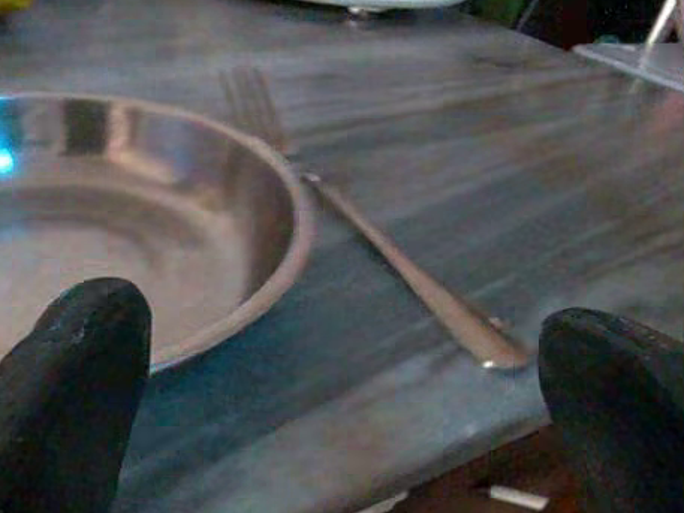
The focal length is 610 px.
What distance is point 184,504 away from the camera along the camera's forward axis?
13.2 cm

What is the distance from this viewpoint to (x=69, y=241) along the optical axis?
0.652ft

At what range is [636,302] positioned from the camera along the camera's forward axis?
9.04 inches

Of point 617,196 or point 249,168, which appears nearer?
point 249,168

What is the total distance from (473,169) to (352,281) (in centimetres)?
12.6

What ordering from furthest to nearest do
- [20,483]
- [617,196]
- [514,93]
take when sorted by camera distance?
[514,93], [617,196], [20,483]

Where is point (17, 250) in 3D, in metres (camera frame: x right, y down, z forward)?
(-0.106, -0.002, 0.191)

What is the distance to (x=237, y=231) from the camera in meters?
0.206

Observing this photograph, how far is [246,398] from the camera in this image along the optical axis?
0.160m

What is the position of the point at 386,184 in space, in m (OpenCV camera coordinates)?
(0.020, -0.032, 0.277)

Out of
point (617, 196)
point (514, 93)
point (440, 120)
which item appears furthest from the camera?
point (514, 93)

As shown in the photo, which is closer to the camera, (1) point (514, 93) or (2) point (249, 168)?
(2) point (249, 168)

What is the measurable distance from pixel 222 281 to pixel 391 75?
0.882 ft

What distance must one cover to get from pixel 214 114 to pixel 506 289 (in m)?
0.175

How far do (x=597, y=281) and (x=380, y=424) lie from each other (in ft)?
0.394

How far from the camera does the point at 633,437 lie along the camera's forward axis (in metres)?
0.078

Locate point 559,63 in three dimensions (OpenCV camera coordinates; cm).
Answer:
(17.6, -15.7, 51.1)

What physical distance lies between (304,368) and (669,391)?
0.112 meters

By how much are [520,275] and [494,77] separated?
0.864 feet

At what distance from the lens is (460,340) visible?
0.634 feet

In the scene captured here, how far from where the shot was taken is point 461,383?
179 mm

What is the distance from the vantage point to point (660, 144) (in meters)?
0.381

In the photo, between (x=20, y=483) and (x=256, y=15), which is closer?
(x=20, y=483)
